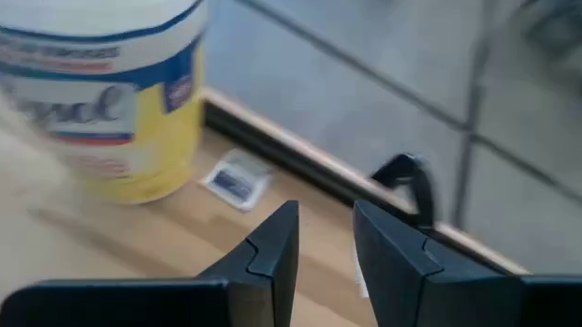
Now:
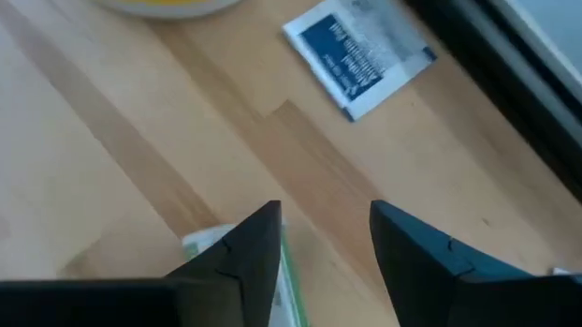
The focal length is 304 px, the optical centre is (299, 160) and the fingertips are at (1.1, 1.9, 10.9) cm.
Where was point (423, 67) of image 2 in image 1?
[269, 178]
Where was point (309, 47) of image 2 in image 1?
[214, 186]
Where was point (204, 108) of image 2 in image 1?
[173, 228]
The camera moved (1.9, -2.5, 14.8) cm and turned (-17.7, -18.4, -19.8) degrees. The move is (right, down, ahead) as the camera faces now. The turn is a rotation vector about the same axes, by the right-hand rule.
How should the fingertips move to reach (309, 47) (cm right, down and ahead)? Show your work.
Same point in image 1: (214, 186)
Lens distortion: small, but there's too little parallax to triangulate reliably
Depth ≈ 12.7 cm
Right of the camera = (x - centre x) × depth / focal length = (309 - 299) × 12.7 / 304 = 0.4 cm
Down from the camera = (y - centre y) × depth / focal length = (47 - 160) × 12.7 / 304 = -4.7 cm
Offset = (right, down, depth) - fingertips = (0.4, -4.7, 12.7) - (1.1, 1.9, 10.9) = (-0.7, -6.6, 1.8) cm
Between the fingers? no
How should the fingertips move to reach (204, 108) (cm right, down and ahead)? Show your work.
Same point in image 1: (173, 228)
Lens distortion: small
Without the rotation = (173, 228) rotated by (17.7, 18.4, 19.8) degrees = (278, 106)
Parallax in x = 278 - 204 = 74 px
Pixels from centre = 278 - 299 = -21 px
Depth = (focal length × move right - pixels from centre × move ahead) / parallax = (304 × 1.9 - (-21) × 14.8) / 74 = (577.6 - (-310.8)) / 74 = 888.4 / 74 = 12.0 cm
Right of the camera = (x - centre x) × depth / focal length = (204 - 299) × 12.0 / 304 = -3.8 cm
Down from the camera = (y - centre y) × depth / focal length = (108 - 160) × 12.0 / 304 = -2.1 cm
Offset = (right, down, depth) - fingertips = (-3.8, -2.1, 12.0) - (1.1, 1.9, 10.9) = (-4.9, -4.0, 1.1) cm
Between the fingers? no
